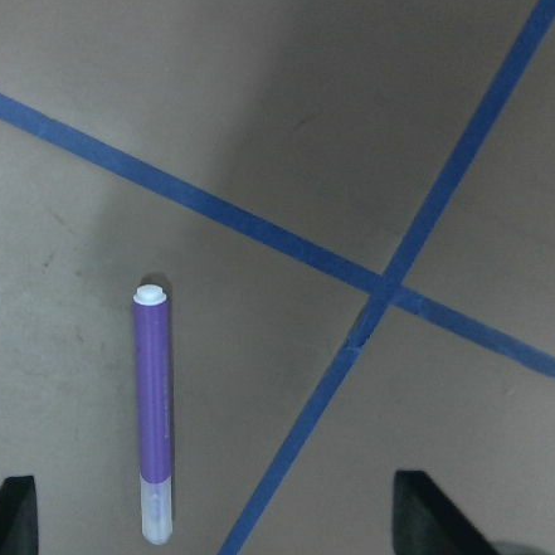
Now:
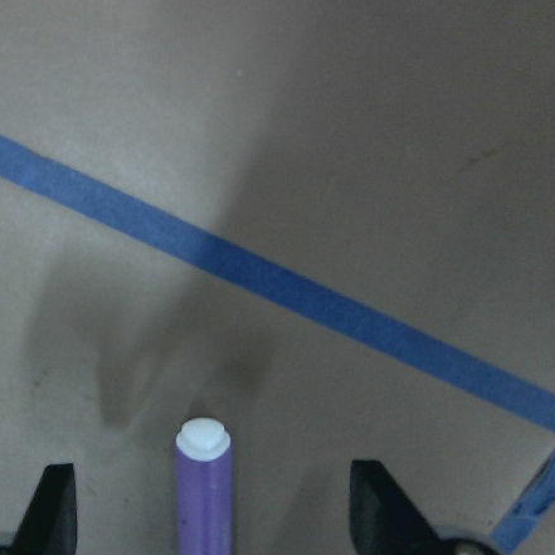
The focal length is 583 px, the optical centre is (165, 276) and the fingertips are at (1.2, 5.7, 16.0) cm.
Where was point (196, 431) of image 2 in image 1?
[146, 290]
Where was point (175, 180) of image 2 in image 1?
[131, 134]
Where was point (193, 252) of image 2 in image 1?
[141, 177]
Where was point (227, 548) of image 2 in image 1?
[166, 368]
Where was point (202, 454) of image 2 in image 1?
[148, 302]
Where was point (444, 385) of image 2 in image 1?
[296, 261]
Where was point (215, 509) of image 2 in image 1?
[157, 337]
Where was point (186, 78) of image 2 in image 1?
[136, 73]
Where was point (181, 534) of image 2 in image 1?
[137, 360]
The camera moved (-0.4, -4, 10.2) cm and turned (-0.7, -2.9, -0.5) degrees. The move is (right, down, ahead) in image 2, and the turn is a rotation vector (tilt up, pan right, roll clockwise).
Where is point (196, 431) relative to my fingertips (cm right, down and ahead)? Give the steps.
Same point in image 1: (146, 290)
Lens distortion: small
Without the rotation = (146, 290) rotated by (0.7, 2.9, 0.5) degrees = (175, 283)
Disparity in y = 283 - 431 = -148 px
Pixels from centre = 283 - 276 = 7 px
Depth = (focal length × move down - pixels from centre × move ahead) / disparity = (583 × (-4) - 7 × 10.2) / (-148) = (-2332 - 71.4) / (-148) = -2403.4 / (-148) = 16.2 cm
Right of the camera = (x - centre x) × depth / focal length = (196 - 165) × 16.2 / 583 = 0.9 cm
Down from the camera = (y - centre y) × depth / focal length = (431 - 276) × 16.2 / 583 = 4.3 cm
Offset = (right, down, depth) - fingertips = (0.9, 4.3, 16.2) - (1.2, 5.7, 16.0) = (-0.3, -1.4, 0.2) cm
Between the fingers? maybe
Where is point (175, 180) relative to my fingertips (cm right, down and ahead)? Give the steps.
Same point in image 1: (131, 134)
Lens distortion: small
Without the rotation = (131, 134) rotated by (0.7, 2.9, 0.5) degrees = (162, 127)
Disparity in y = 127 - 180 = -53 px
Pixels from centre = 127 - 276 = -149 px
Depth = (focal length × move down - pixels from centre × move ahead) / disparity = (583 × (-4) - (-149) × 10.2) / (-53) = (-2332 - (-1519.8)) / (-53) = -812.2 / (-53) = 15.3 cm
Right of the camera = (x - centre x) × depth / focal length = (175 - 165) × 15.3 / 583 = 0.3 cm
Down from the camera = (y - centre y) × depth / focal length = (180 - 276) × 15.3 / 583 = -2.5 cm
Offset = (right, down, depth) - fingertips = (0.3, -2.5, 15.3) - (1.2, 5.7, 16.0) = (-0.9, -8.2, -0.7) cm
Between the fingers? no
